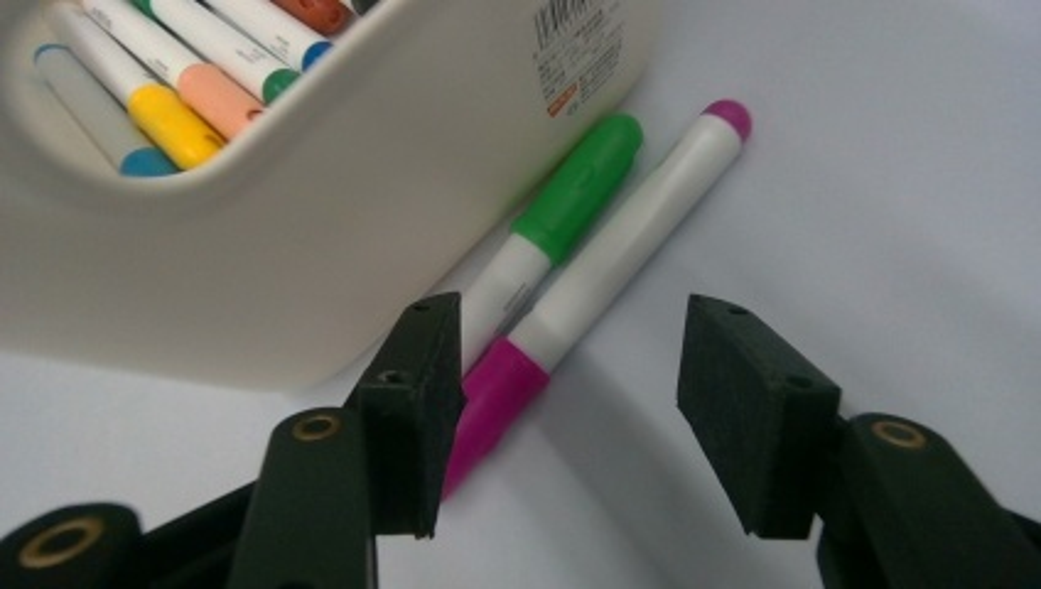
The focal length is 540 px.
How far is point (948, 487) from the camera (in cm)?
5.6
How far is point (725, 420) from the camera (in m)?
0.08
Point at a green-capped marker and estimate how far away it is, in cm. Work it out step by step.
Position in the image: (548, 229)
Edges: (516, 218), (566, 258)
Size in the image = √((566 − 516)² + (258 − 218)²) = 64 px
True size ≈ 1.7 cm
Distance = focal length × true size / size in the image = 540 × 1.7 / 64 = 14.3 cm
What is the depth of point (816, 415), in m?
0.07
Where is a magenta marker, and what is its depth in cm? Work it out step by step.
Position in the image: (506, 379)
Edges: (562, 274), (605, 311)
Size in the image = √((605 − 562)² + (311 − 274)²) = 57 px
True size ≈ 1.4 cm
Distance = focal length × true size / size in the image = 540 × 1.4 / 57 = 13.3 cm
